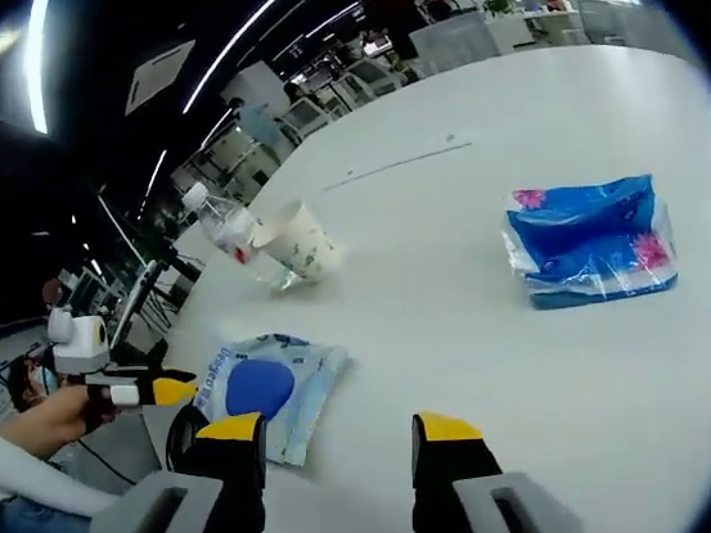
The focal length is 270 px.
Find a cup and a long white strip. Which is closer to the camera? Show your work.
Cup: pixel (295, 239), depth ≈ 26.6 cm
Long white strip: pixel (197, 90), depth ≈ 345.7 cm
Depths: 26.6 < 345.7
Answer: cup
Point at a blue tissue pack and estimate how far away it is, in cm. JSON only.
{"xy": [280, 376], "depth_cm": 23.9}
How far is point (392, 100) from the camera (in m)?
0.649
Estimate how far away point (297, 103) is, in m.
2.378
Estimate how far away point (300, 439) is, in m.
0.180
